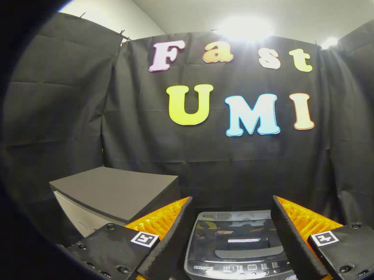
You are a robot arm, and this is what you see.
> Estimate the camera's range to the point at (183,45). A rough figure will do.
107 cm
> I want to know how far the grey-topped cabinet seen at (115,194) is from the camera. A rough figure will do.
37 cm
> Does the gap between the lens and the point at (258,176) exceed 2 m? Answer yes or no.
no
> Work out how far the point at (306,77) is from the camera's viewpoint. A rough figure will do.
87 cm
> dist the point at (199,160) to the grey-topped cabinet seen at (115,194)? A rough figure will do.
71 cm
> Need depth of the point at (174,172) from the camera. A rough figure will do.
105 cm
